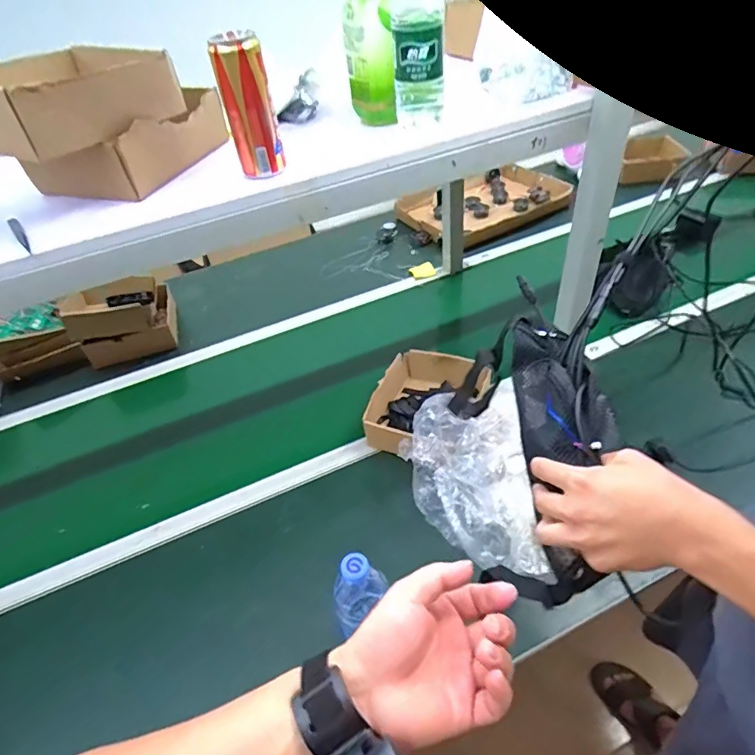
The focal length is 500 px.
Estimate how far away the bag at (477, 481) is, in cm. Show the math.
Endpoints: (506, 377), (552, 584)
Real span ≈ 33.0 cm
Apparent span = √((552 − 506)² + (584 − 377)²) = 212 px
Depth = focal length × real span ÷ apparent span = 500 × 33.0 ÷ 212 = 77.8 cm
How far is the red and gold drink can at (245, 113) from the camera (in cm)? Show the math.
Endpoints: (229, 30), (266, 178)
Real span ≈ 18.2 cm
Apparent span = √((266 − 229)² + (178 − 30)²) = 153 px
Depth = focal length × real span ÷ apparent span = 500 × 18.2 ÷ 153 = 59.5 cm
